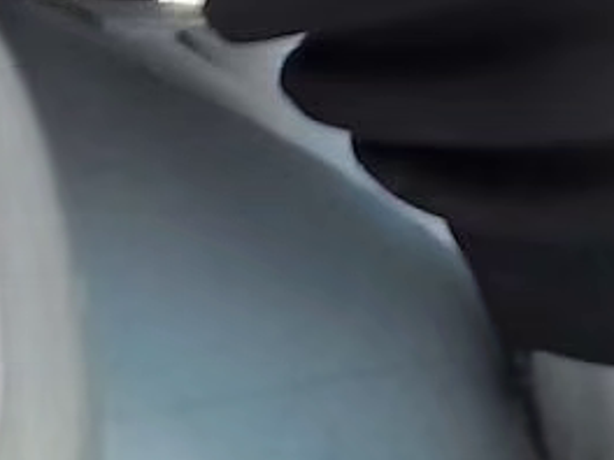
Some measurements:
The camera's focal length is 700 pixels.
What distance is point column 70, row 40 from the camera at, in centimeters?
Somewhere near 7.1 cm.

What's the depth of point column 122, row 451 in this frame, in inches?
2.5 in from the camera.

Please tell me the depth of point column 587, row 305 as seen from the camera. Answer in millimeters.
Roughly 72 mm.

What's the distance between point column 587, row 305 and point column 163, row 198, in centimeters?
They're about 4.0 cm apart.

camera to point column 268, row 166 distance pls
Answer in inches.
2.9 in, roughly.

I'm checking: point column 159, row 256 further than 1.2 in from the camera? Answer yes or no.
yes

